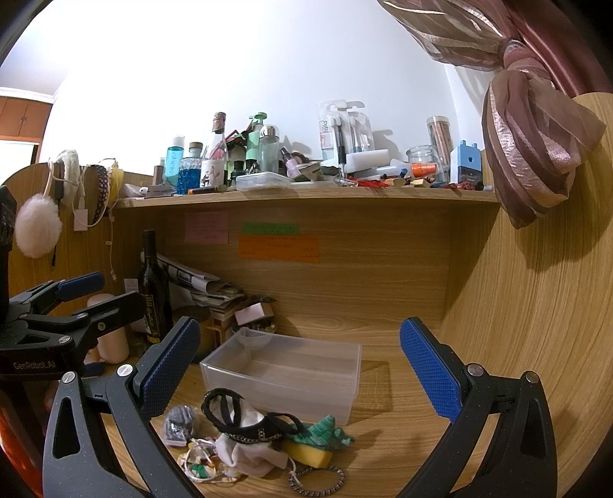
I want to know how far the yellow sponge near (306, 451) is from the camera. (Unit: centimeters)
21.4 centimeters
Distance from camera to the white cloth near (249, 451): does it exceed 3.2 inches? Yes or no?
Yes
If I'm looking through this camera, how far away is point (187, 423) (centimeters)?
24.5 centimeters
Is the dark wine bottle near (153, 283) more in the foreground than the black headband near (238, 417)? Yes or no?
No
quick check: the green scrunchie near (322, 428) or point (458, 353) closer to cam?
The green scrunchie near (322, 428)
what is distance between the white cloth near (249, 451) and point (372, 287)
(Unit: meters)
0.432 meters
